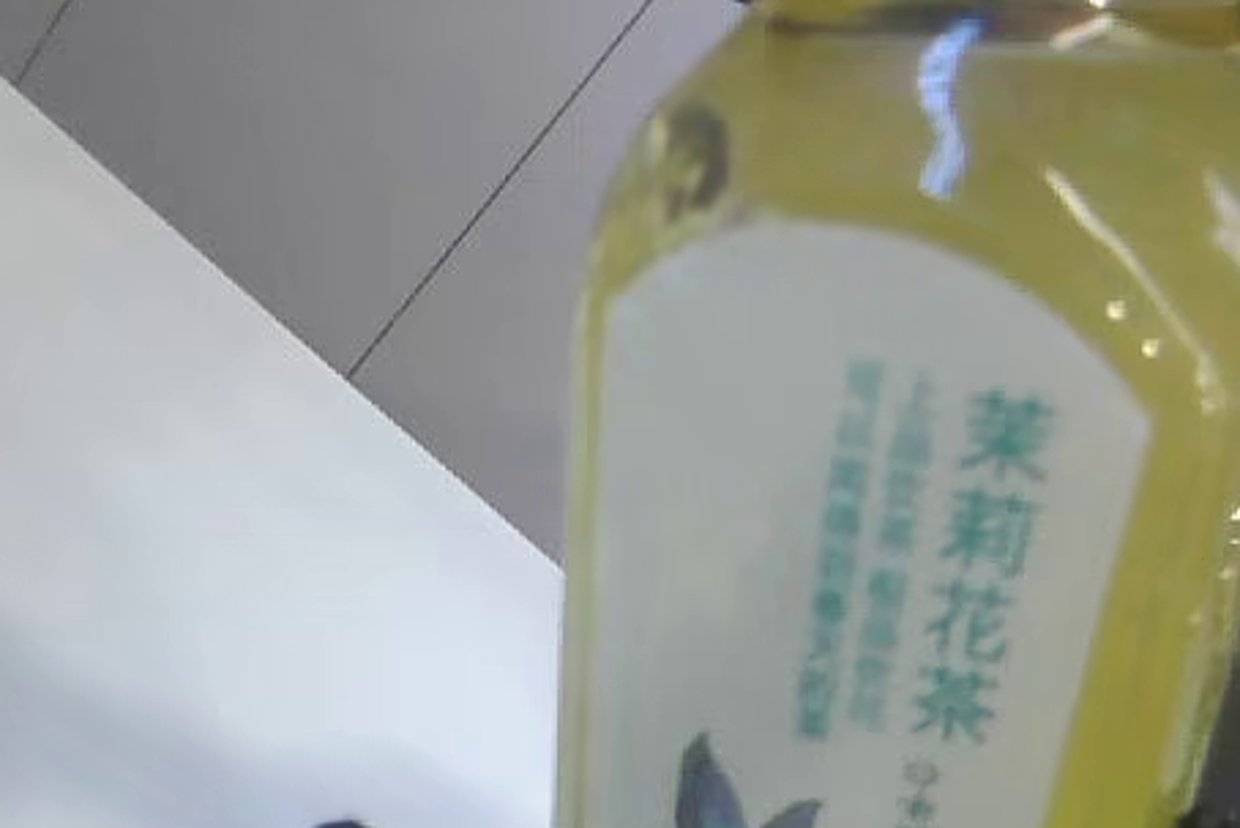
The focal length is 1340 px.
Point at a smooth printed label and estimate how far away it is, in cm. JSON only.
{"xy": [872, 463], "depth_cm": 9.0}
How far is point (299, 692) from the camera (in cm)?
55.2
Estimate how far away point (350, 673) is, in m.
0.58
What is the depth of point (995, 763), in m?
0.10
